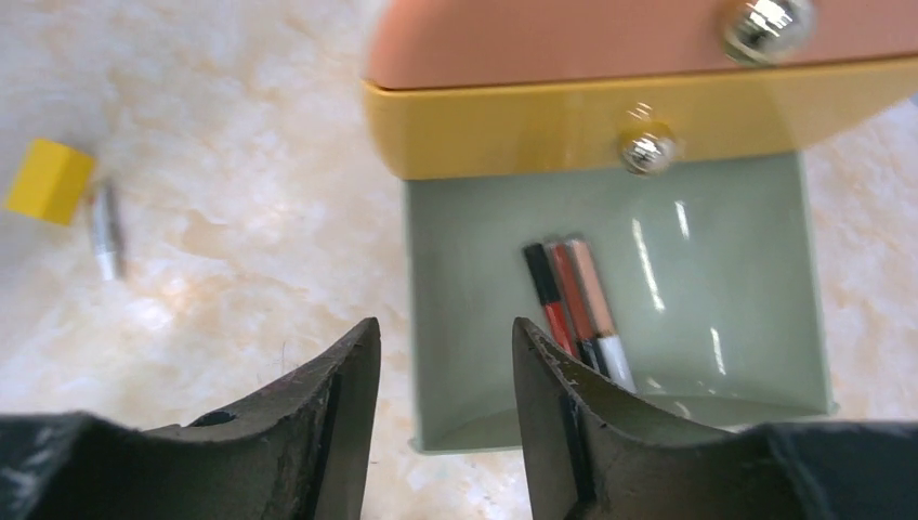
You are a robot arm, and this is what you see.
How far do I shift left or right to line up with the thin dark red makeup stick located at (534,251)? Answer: 5.3 centimetres to the right or so.
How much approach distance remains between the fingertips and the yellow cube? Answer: 15.7 centimetres from the fingertips.
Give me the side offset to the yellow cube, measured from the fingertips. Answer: Approximately 25.4 centimetres to the left.
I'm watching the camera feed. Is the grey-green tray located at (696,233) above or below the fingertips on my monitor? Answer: The grey-green tray located at (696,233) appears above the fingertips in the 2D image.
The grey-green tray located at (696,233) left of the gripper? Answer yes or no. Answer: No.
